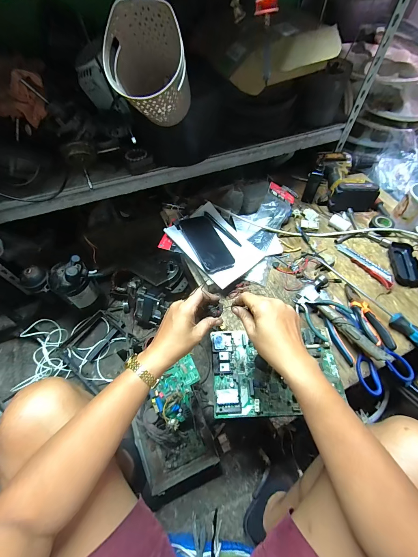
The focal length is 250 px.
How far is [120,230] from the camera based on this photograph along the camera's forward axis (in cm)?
83.3

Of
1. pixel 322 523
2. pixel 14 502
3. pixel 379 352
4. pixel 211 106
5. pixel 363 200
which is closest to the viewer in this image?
pixel 14 502

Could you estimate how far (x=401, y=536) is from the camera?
0.231 m

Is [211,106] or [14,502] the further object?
[211,106]

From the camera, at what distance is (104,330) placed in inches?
35.07

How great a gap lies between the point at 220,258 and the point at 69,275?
0.435 m

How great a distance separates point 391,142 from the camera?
828 millimetres

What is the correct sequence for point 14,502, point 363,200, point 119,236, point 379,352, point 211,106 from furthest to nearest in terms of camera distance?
point 119,236 > point 363,200 > point 211,106 > point 379,352 > point 14,502

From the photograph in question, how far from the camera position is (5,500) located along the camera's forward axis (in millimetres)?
254

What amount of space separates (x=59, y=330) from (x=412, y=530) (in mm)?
938

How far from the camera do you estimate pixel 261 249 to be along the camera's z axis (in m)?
0.638

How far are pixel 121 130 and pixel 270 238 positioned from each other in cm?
47.6

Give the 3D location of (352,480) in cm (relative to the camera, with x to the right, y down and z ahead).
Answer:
(15.3, 21.5, 26.4)

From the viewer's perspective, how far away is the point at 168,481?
63.1cm

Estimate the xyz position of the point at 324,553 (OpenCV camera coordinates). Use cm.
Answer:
(14.8, 35.2, 31.6)

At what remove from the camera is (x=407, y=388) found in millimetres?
661

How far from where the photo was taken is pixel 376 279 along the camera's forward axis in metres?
0.586

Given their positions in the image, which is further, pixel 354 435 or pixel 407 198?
pixel 407 198

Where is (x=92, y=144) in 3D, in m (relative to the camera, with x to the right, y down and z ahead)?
(-0.289, -0.333, 0.614)

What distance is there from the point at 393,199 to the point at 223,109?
0.556 m

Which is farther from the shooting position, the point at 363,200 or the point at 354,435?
the point at 363,200

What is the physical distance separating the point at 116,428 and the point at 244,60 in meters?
0.703

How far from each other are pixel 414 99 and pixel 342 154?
1.213ft
